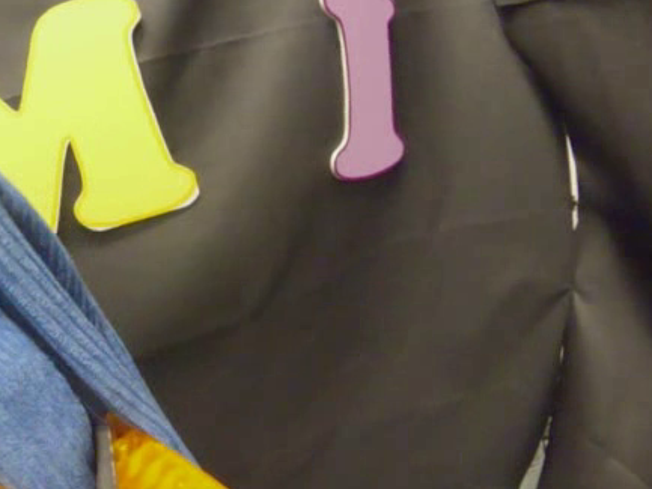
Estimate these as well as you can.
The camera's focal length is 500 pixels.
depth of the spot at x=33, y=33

around 403 mm

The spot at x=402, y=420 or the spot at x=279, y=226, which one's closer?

the spot at x=279, y=226

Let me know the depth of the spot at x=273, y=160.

around 565 mm

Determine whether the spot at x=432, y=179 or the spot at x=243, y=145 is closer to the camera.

the spot at x=243, y=145

